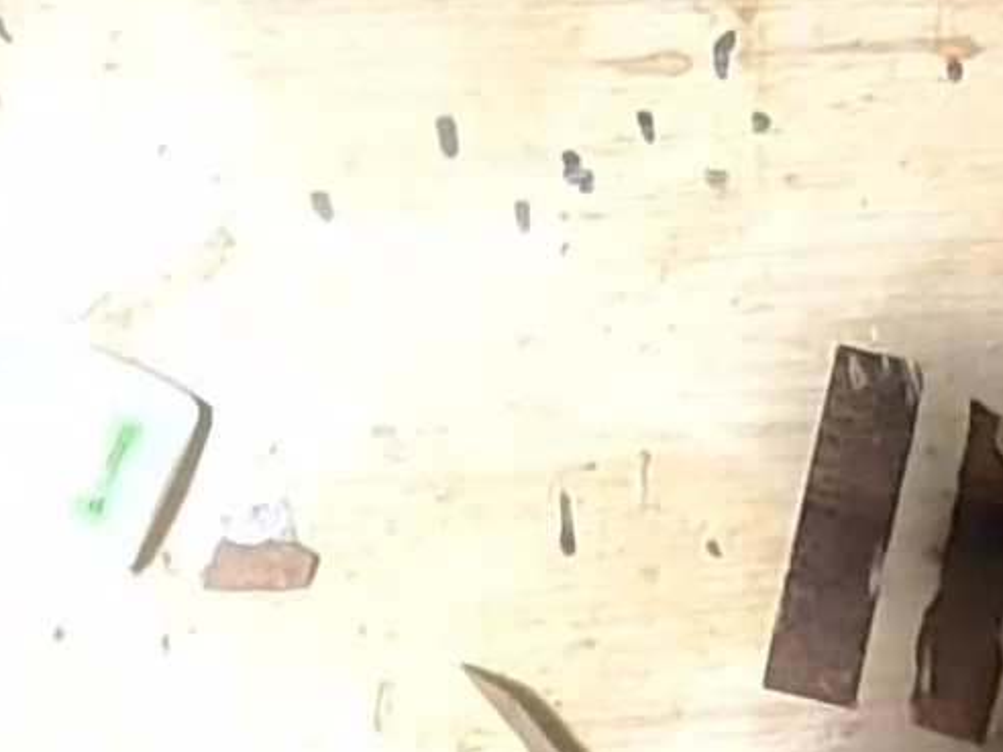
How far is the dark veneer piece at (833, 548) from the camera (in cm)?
31.9
